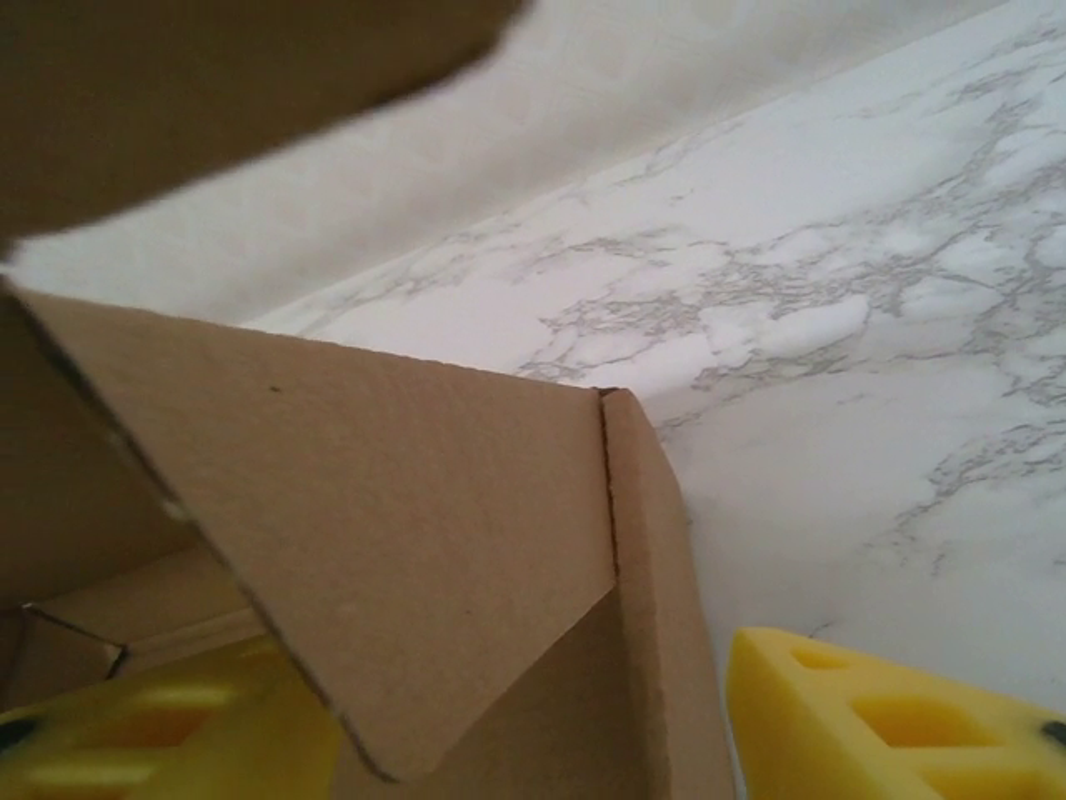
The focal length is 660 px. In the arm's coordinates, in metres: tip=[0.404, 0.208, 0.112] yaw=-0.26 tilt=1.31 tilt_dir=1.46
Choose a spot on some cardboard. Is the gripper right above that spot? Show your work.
Cardboard: pixel (345, 462)
Going straight down, the gripper lands at: (536, 658)
Error right in the image ≈ 0.003 m
Error up in the image ≈ 0.000 m
Image right, in the arm's axes = (cos(yaw), sin(yaw)) = (cos(-0.26), sin(-0.26)) = (0.966, -0.257)
Image up, in the arm's axes = (-sin(yaw), cos(yaw)) = (0.257, 0.966)
Move = error right * image right + error up * image up = 0.003 * (0.966, -0.257) + 0.000 * (0.257, 0.966) = (0.003, -0.001) m
Goal = tip + move = (0.404, 0.208) + (0.003, -0.001) = (0.407, 0.207) m
Distance to move = sqrt(0.003^2 + (-0.001)^2) = 0.003 m
Lined up (within 0.02 m)? 0.003 < 0.02, so yes
